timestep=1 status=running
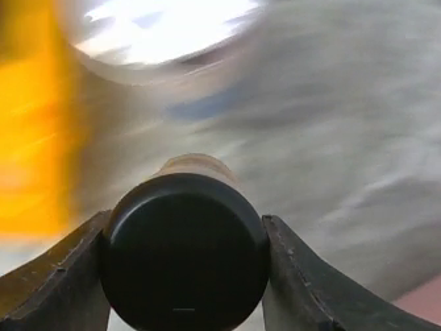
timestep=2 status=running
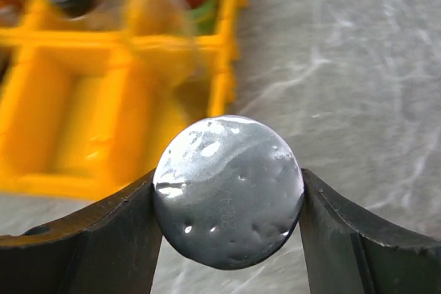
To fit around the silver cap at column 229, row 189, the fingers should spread 2.2 inches.
